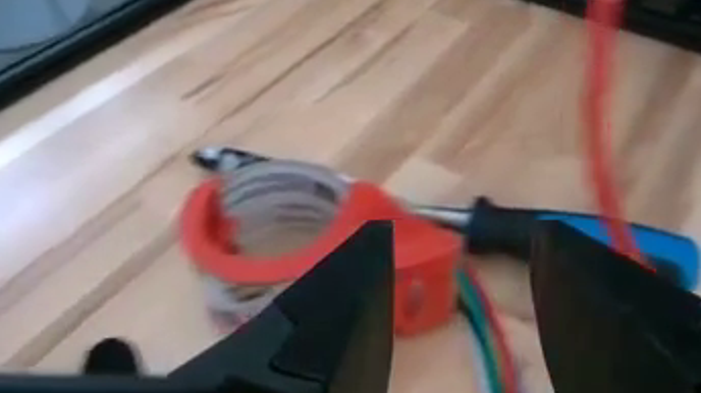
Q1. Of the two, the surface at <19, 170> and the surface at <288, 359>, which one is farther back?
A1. The surface at <19, 170>

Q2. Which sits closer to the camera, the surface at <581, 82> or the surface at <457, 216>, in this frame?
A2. The surface at <457, 216>

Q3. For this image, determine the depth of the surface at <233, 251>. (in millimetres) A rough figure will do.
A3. 369 millimeters

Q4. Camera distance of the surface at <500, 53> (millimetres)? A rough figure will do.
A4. 513 millimeters

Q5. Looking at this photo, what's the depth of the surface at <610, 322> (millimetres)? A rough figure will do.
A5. 71 millimeters

